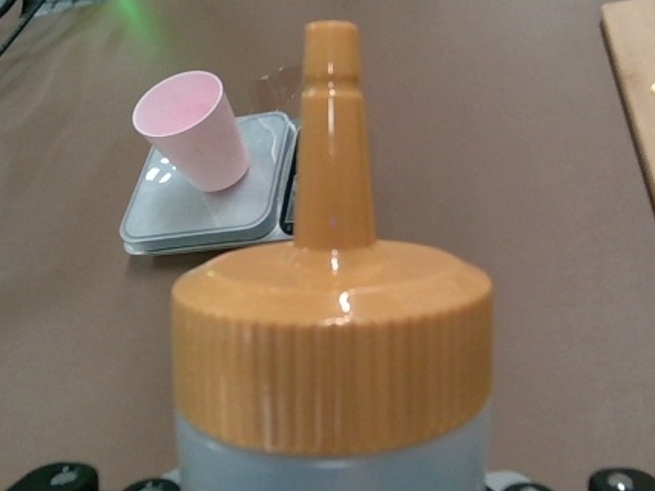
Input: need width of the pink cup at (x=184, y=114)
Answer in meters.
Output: 0.065 m
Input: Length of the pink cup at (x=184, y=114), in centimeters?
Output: 10.1 cm
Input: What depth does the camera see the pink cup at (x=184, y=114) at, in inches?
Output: 19.7 in
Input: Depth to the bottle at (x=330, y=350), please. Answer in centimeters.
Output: 7.5 cm
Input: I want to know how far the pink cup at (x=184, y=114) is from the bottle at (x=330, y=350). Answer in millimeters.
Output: 471 mm
